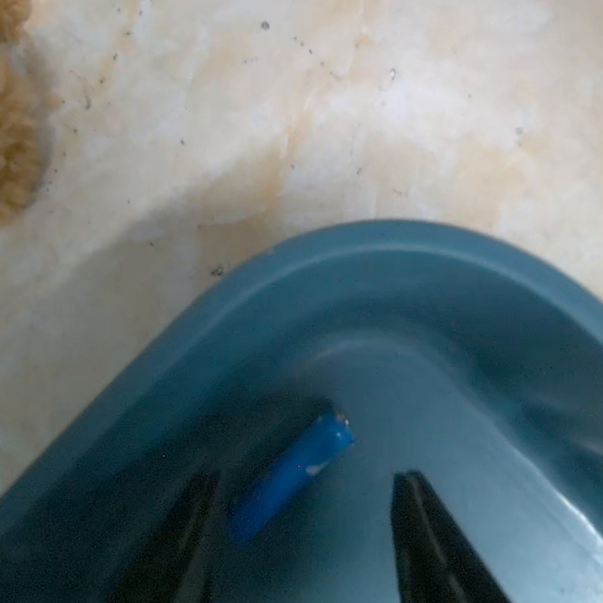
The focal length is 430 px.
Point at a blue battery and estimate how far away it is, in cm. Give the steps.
Location: (290, 479)
Endpoints: (231, 530), (346, 419)
Span in the image = √((346 − 231)² + (530 − 419)²) = 160 px
Physical span ≈ 4.3 cm
Depth = focal length × physical span ÷ span in the image = 430 × 4.3 ÷ 160 = 11.6 cm
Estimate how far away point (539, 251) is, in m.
0.14
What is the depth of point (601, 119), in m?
0.15
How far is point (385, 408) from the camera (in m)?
0.13
